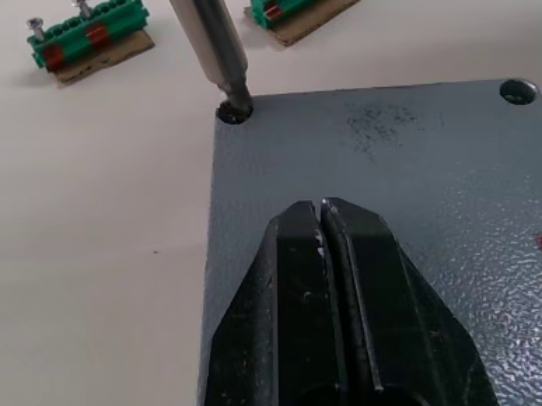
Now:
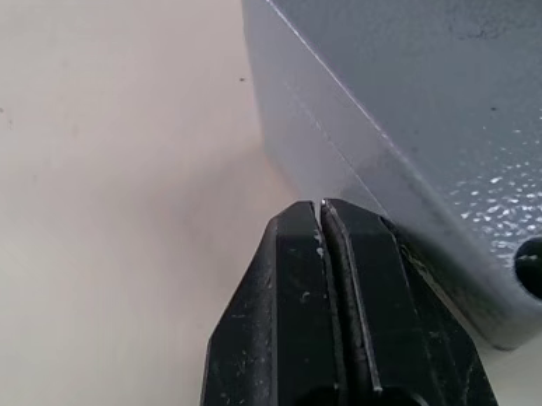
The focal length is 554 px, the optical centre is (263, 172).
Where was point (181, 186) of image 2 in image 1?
[105, 367]
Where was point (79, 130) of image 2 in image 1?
[13, 321]
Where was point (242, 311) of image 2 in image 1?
on the gripper
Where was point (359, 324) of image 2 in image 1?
on the gripper
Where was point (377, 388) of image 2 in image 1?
on the gripper
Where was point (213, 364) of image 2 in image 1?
on the gripper
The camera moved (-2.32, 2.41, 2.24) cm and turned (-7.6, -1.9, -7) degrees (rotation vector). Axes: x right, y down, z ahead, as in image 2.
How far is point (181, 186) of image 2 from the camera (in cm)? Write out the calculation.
Match in image 1: (105, 367)
Lens distortion: small
Without the rotation = (105, 367) rotated by (7.6, 1.9, 7) degrees = (113, 268)
Shift in y = 268 − 186 = 82 px
Pixels from centre = 268 − 172 = 96 px
Depth = (focal length × move down − pixels from centre × move ahead) ÷ shift = (554 × 2.41 − 96 × 2.24) ÷ 82 = (1335.14 − 215.04) ÷ 82 = 1120.1 ÷ 82 = 13.7 cm
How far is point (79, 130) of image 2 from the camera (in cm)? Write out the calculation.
Match in image 1: (13, 321)
Lens distortion: small
Without the rotation = (13, 321) rotated by (7.6, 1.9, 7) degrees = (29, 214)
Shift in y = 214 − 130 = 84 px
Pixels from centre = 214 − 172 = 42 px
Depth = (focal length × move down − pixels from centre × move ahead) ÷ shift = (554 × 2.41 − 42 × 2.24) ÷ 84 = (1335.14 − 94.08) ÷ 84 = 1241.06 ÷ 84 = 14.8 cm
